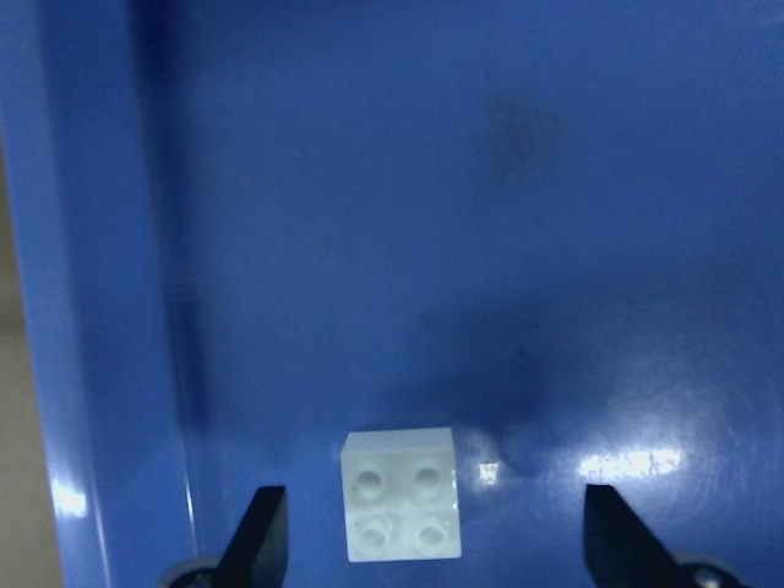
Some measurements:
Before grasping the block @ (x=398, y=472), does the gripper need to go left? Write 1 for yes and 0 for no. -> 1
